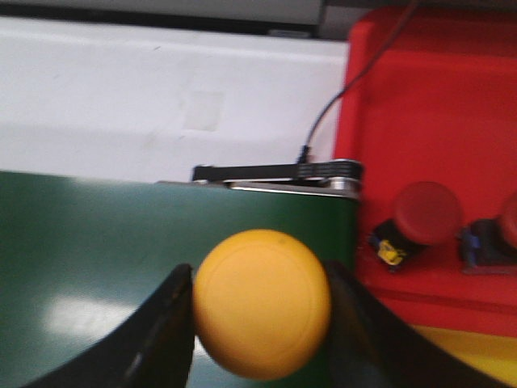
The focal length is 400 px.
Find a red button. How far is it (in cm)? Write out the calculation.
Location: (428, 209)
Edge pixels: (394, 213), (461, 213)
Apparent size = 461 - 394 = 67 px
Physical size: about 3.6 cm
Depth = focal length * physical size / apparent size = 400 * 3.6 / 67 = 21.5 cm
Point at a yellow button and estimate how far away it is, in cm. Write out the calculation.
Location: (262, 294)
Edge pixels: (193, 304), (329, 304)
Apparent size = 329 - 193 = 136 px
Physical size: about 3.5 cm
Depth = focal length * physical size / apparent size = 400 * 3.5 / 136 = 10.3 cm
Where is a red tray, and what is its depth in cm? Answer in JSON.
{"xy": [431, 115], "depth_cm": 33.9}
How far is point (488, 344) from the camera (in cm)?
24.9
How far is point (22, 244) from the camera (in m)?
0.241
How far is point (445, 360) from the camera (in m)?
0.067
